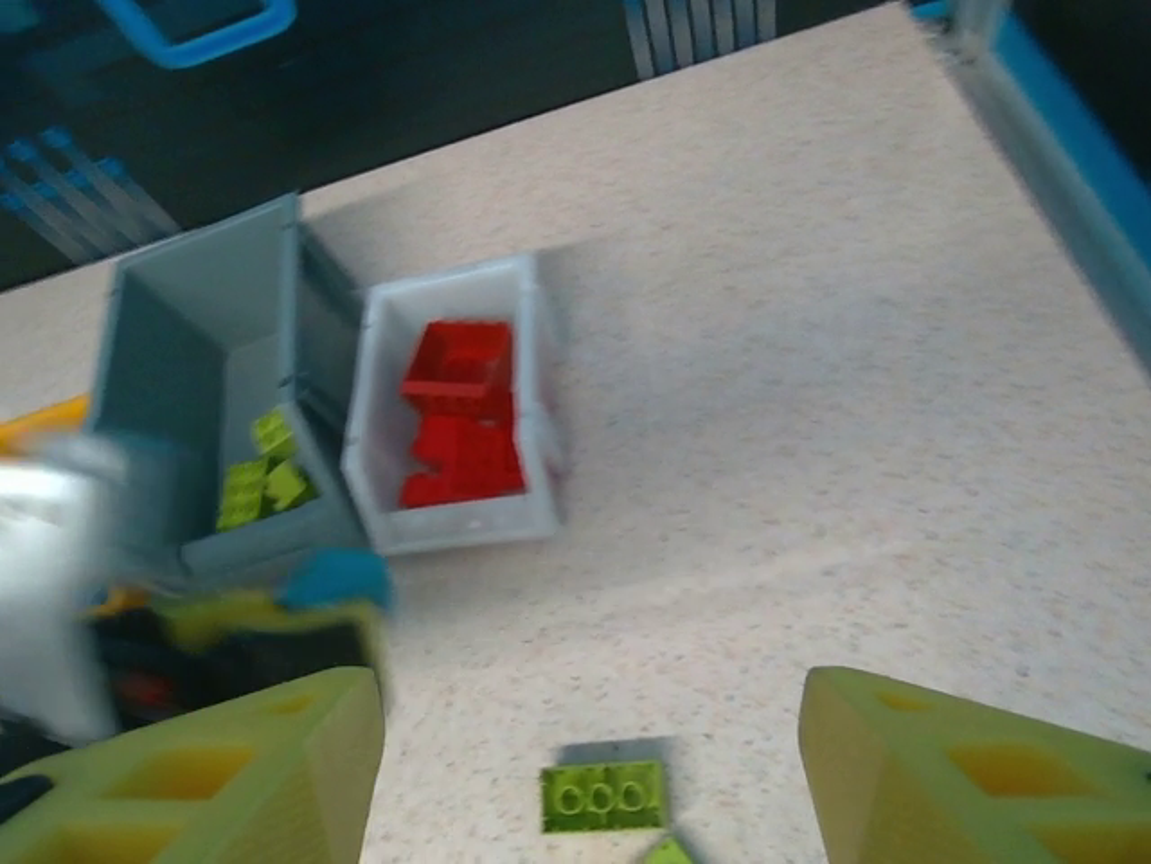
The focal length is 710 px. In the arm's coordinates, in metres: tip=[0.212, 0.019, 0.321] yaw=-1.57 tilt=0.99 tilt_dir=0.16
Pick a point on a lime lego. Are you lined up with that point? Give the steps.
Lime lego: at (603, 794)
Going straight down, the gripper lands at: (739, 799)
Error right in the image ≈ -0.067 m
Error up in the image ≈ 0.003 m
Image right, in the arm's axes = (cos(yaw), sin(yaw)) = (cos(-1.57), sin(-1.57)) = (0.001, -1.000)
Image up, in the arm's axes = (-sin(yaw), cos(yaw)) = (1.000, 0.001)
Move = error right * image right + error up * image up = -0.067 * (0.001, -1.000) + 0.003 * (1.000, 0.001) = (0.003, 0.067) m
Goal = tip + move = (0.212, 0.019) + (0.003, 0.067) = (0.215, 0.086) m
Length of the move = sqrt(0.003^2 + 0.067^2) = 0.067 m
Lined up (within 0.02 m)? 0.067 >= 0.02, so no
